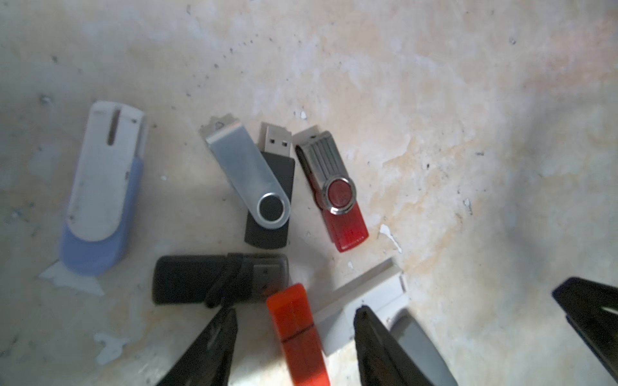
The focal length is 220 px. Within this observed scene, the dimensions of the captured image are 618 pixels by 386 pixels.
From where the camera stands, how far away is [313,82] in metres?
0.108

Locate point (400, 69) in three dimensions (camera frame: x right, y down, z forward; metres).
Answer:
(0.058, -0.067, 0.125)

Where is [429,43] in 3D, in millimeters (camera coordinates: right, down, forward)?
(79, -86, 132)

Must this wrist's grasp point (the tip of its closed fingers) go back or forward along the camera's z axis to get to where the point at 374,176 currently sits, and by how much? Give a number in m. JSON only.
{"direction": "forward", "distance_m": 0.023}

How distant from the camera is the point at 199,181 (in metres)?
0.091

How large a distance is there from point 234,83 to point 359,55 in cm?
6.8

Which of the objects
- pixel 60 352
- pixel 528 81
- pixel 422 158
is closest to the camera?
pixel 60 352

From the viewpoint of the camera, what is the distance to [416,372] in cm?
6.1

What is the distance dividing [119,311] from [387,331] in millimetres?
100

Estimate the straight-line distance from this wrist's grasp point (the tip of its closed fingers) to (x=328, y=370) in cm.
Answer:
3.6

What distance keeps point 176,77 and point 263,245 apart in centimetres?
7.5

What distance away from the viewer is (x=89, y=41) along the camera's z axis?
0.082m

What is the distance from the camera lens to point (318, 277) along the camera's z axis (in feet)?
0.347

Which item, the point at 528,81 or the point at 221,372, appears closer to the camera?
the point at 221,372

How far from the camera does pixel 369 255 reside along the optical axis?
11.6 cm

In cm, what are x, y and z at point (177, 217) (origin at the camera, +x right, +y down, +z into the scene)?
(-5.0, 0.9, 8.9)

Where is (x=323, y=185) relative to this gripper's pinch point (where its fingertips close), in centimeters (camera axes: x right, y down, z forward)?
(1.1, -5.4, 0.5)

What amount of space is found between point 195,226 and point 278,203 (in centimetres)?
3.6

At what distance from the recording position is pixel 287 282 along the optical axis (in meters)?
0.098

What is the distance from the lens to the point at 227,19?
0.097m

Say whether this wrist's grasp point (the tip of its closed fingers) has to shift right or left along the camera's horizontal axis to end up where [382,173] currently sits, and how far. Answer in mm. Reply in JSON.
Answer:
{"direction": "right", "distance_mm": 45}

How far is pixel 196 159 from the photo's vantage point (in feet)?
0.299

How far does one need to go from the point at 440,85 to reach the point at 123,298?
191 mm

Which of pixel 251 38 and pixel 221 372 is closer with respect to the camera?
pixel 221 372

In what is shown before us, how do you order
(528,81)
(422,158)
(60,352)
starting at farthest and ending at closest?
1. (528,81)
2. (422,158)
3. (60,352)

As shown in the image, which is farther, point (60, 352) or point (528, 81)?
point (528, 81)

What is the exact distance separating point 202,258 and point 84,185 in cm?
4.8
